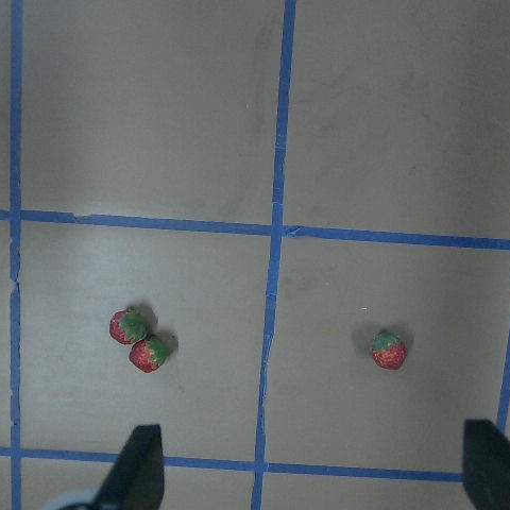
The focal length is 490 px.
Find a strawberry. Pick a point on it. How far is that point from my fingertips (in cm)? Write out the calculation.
Where the fingertips would meet: pixel (309, 434), depth ≈ 16.0 cm
Strawberry: pixel (388, 345), depth ≈ 45.2 cm
Forward = object depth - fingertip depth = 45.2 - 16.0 = 29.2 cm
Right of the fingertips ≈ 9.4 cm
Down from the fingertips ≈ 2.4 cm
Total distance = √(forward² + right² + down²) = √(29.2² + 9.4² + 2.4²) = 30.8 cm
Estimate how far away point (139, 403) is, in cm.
48.6
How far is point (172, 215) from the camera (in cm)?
46.0
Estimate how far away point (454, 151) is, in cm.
45.3
